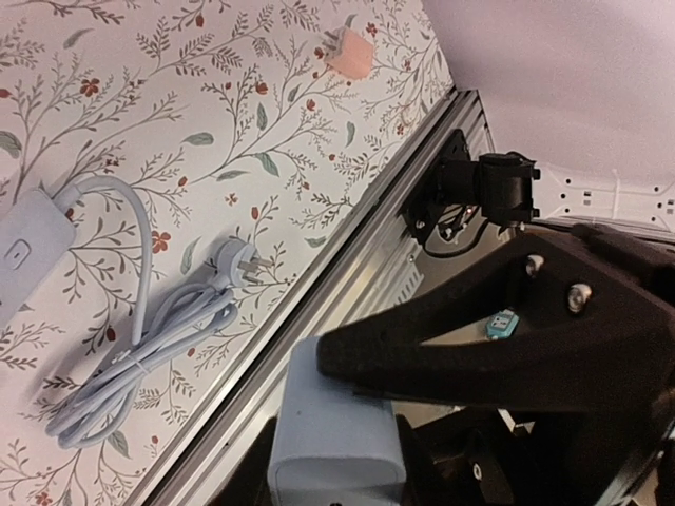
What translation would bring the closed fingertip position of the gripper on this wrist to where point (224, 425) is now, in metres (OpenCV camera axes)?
(-0.106, 0.117, 0.213)

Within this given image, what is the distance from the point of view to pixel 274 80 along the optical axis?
292mm

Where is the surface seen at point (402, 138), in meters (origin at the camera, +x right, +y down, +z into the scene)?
(0.084, -0.137, 0.429)

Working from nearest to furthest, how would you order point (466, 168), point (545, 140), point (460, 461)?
point (460, 461) < point (466, 168) < point (545, 140)

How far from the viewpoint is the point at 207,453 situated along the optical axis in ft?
0.949

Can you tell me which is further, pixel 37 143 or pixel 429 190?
pixel 429 190

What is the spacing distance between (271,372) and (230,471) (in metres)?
0.283

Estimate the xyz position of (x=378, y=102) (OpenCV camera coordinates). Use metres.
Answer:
(0.050, -0.167, 0.389)

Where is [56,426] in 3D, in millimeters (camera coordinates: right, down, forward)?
(-178, 114, 162)

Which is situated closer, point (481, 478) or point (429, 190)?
point (481, 478)

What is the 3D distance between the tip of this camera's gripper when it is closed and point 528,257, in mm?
74

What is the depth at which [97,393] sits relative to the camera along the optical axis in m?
0.182

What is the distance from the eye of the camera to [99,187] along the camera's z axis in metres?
0.206

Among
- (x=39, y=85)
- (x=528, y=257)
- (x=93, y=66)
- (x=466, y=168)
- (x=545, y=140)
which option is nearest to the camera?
(x=528, y=257)

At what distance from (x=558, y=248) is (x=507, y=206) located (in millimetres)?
347

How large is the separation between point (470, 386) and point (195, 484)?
13.23 inches

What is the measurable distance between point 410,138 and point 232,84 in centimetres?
25.4

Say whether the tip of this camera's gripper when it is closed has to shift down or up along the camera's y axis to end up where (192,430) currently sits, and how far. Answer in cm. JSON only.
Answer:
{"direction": "down", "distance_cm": 11.2}

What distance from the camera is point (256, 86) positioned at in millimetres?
281

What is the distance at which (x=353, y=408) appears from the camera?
0.231 feet

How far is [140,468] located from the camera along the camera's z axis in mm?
241

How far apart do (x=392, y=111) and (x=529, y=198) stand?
0.643 feet

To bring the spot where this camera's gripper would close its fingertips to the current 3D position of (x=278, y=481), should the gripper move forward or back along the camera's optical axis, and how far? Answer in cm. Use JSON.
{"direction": "back", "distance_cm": 3.4}

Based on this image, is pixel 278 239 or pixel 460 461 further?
pixel 278 239

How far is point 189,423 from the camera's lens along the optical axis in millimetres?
275

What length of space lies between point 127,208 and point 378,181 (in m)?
0.273

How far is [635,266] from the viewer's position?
0.248 ft
